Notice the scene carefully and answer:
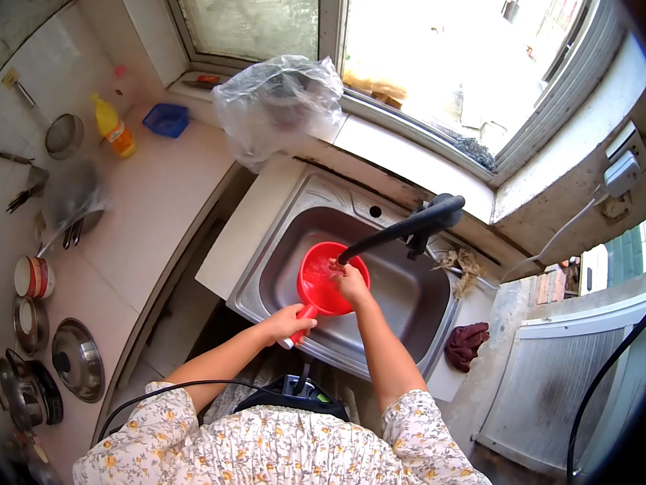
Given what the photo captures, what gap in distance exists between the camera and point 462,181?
1.750 ft

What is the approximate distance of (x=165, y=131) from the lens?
2.170ft

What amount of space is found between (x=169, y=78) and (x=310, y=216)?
64.4cm

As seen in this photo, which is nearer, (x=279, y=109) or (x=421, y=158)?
(x=279, y=109)

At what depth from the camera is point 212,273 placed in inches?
22.08

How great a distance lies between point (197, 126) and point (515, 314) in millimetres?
2128

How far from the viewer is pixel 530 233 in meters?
0.443

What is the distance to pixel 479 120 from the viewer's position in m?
2.293

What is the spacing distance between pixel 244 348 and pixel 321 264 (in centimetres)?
30.5

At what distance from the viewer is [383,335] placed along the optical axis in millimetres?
404

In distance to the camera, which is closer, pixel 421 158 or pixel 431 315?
pixel 421 158

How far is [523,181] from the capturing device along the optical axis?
407 millimetres

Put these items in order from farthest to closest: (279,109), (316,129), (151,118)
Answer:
1. (151,118)
2. (316,129)
3. (279,109)

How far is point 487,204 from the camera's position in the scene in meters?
0.521

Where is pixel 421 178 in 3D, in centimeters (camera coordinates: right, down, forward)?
(22.7, -14.2, 52.6)

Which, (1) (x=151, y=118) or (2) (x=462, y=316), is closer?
(2) (x=462, y=316)

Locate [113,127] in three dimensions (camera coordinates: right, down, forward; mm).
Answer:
(-614, -334, 484)

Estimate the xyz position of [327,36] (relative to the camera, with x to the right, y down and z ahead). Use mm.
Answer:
(21, -410, 376)

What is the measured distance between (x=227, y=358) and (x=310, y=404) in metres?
0.176

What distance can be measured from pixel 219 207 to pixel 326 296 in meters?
0.653

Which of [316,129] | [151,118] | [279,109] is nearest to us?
[279,109]

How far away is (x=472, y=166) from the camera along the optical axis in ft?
1.724

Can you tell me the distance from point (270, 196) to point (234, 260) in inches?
7.21
